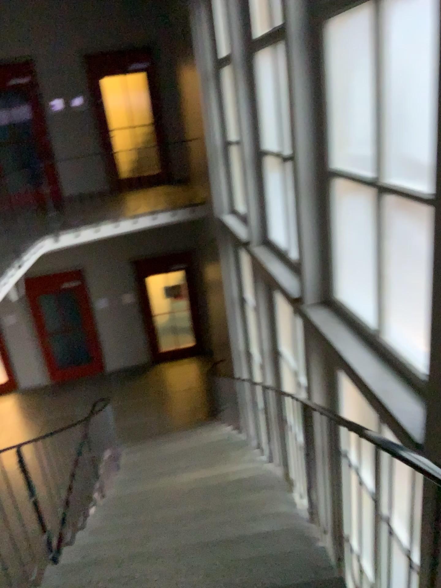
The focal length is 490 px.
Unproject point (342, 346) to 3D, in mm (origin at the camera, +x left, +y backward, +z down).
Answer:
(-692, -2779, 334)

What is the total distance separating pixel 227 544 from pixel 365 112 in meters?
2.62

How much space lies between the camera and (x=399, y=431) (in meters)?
2.13

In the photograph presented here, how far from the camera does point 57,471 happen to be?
3096 millimetres

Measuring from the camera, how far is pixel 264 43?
3.55 meters

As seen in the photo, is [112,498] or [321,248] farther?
[112,498]

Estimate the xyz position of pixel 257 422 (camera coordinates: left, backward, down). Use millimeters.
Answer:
(-374, -4879, 1336)

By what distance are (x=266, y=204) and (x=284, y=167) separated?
18.9 inches

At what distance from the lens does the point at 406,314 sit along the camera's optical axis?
2316mm

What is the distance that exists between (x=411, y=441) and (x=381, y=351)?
0.68 meters

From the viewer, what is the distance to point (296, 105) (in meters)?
2.99

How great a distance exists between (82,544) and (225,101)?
12.6 feet

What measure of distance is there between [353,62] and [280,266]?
5.32ft

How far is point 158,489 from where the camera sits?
4391 mm

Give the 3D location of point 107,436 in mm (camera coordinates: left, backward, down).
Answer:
(1077, -4762, 1438)

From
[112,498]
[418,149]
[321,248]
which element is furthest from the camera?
[112,498]

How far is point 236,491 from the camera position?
3.96 m

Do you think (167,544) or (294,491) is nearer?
(167,544)

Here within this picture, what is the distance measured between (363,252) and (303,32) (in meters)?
1.28

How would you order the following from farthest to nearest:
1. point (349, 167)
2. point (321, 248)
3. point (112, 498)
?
point (112, 498), point (321, 248), point (349, 167)

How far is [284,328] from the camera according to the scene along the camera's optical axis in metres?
3.76

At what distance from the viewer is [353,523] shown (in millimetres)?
3559

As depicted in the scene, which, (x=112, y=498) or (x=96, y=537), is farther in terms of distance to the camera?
(x=112, y=498)
